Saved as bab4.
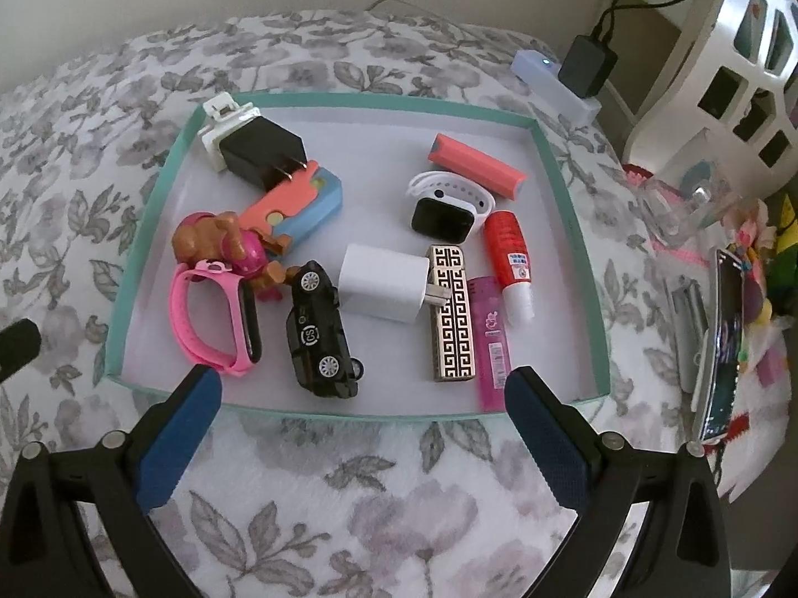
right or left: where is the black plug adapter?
left
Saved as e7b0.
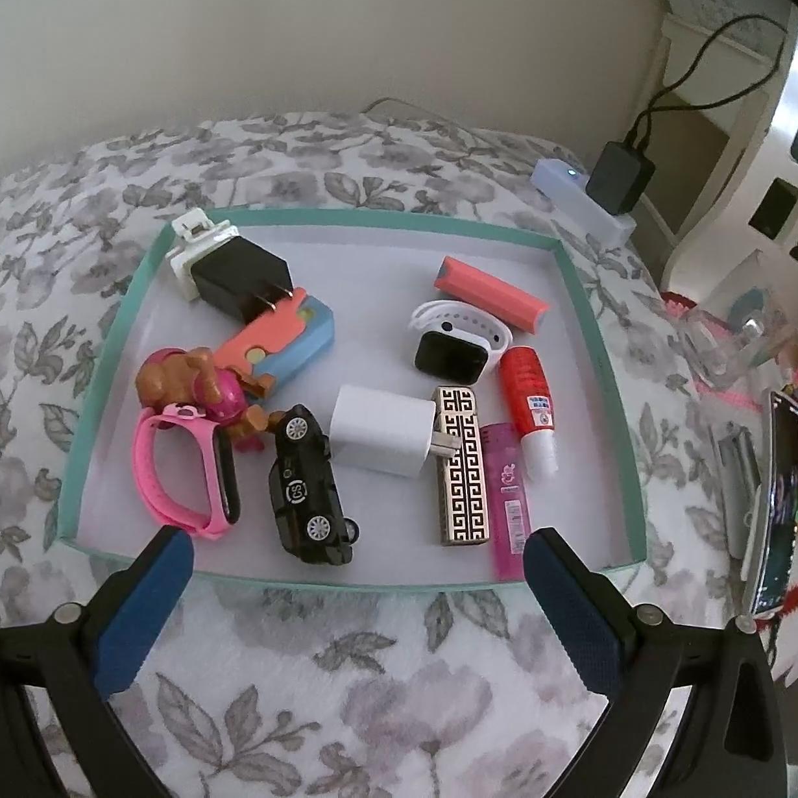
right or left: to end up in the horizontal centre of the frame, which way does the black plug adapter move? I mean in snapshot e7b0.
right
